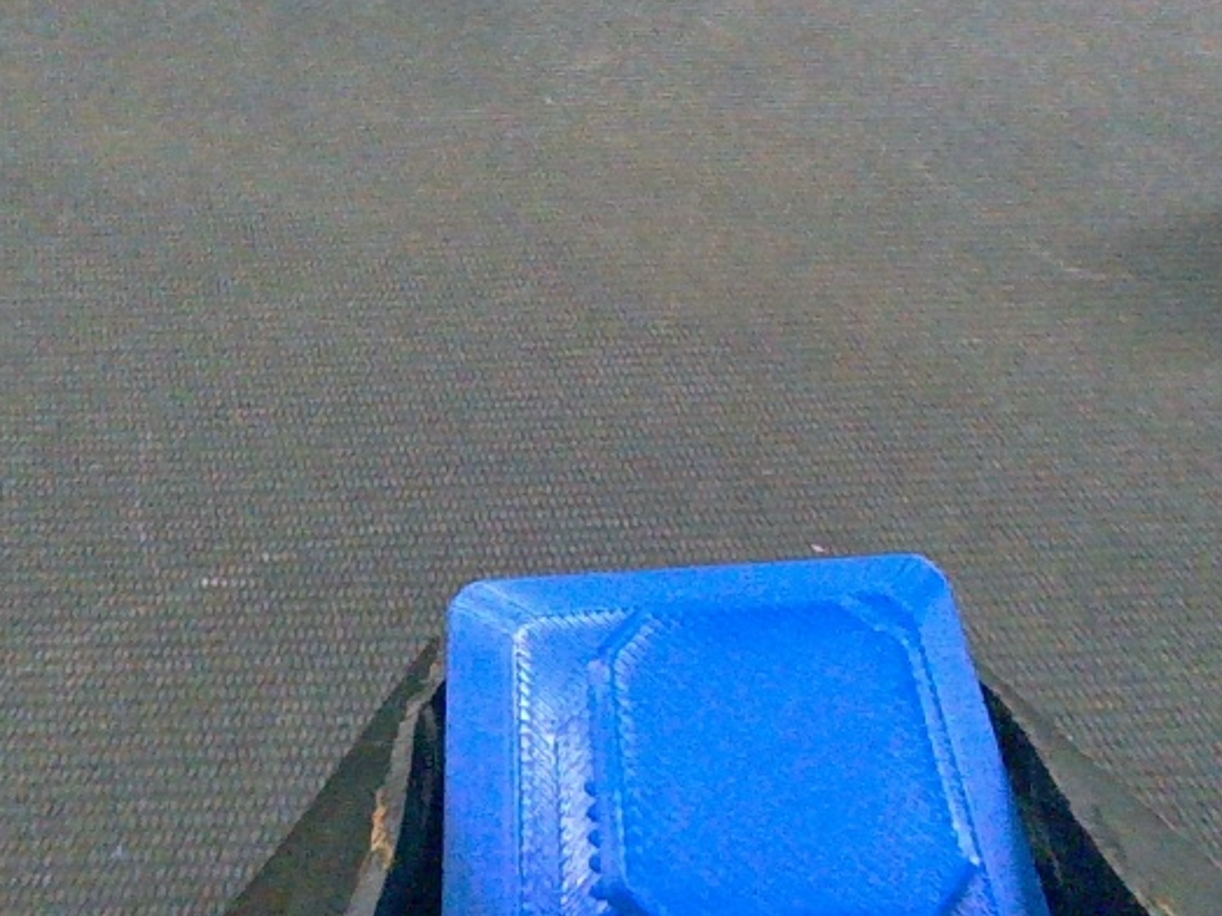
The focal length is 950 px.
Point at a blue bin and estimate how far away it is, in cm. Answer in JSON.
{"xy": [730, 783], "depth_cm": 6.9}
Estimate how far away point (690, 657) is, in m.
0.07
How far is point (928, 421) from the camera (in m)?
0.19
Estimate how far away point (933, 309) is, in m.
0.20
